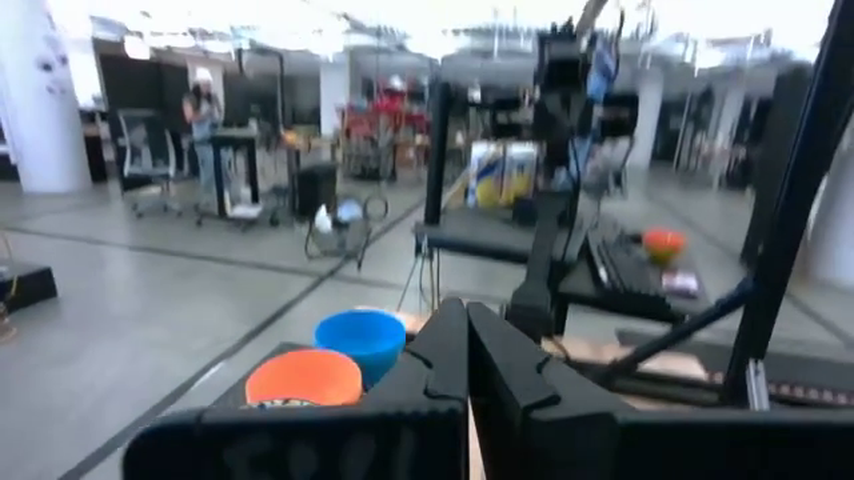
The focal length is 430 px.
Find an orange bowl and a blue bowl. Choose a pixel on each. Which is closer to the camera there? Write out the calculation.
Orange bowl: at (665, 242), depth ≈ 143.1 cm
Blue bowl: at (363, 334), depth ≈ 59.2 cm
Depths: 59.2 < 143.1
Closer to the camera: blue bowl
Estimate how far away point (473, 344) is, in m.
0.086
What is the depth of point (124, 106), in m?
4.202
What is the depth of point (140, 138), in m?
4.381
